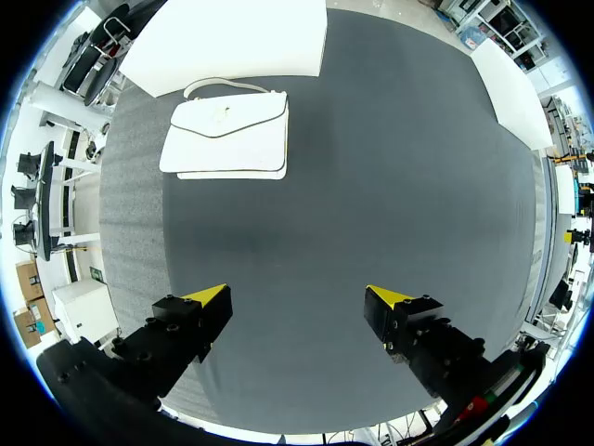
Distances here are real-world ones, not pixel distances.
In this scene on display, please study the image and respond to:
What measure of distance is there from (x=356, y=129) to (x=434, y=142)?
180 mm

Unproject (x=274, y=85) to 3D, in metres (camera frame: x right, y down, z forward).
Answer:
(-0.043, -0.260, 0.308)

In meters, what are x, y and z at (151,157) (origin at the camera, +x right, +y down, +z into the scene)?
(-0.305, -0.134, 0.315)

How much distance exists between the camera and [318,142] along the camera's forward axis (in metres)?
0.312

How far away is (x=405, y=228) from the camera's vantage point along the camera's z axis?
0.316 meters

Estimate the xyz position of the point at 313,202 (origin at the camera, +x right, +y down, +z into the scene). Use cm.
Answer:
(2.7, -3.1, 31.6)

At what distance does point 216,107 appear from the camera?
24.8cm

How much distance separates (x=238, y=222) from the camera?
1.045 ft

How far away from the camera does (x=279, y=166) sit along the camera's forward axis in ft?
0.821

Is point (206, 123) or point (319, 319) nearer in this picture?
point (206, 123)

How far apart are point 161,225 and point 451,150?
0.623 meters

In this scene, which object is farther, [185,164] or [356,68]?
[356,68]

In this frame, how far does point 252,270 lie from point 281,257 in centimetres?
5.5

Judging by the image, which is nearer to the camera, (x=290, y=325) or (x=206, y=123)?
(x=206, y=123)

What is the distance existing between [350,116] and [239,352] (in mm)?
507

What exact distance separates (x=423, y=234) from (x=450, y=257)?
0.100 metres

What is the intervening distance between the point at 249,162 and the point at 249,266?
171 mm

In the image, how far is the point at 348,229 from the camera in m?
0.317

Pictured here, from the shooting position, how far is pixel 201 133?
9.62 inches

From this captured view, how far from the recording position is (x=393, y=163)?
31.2cm

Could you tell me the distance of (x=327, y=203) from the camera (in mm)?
316
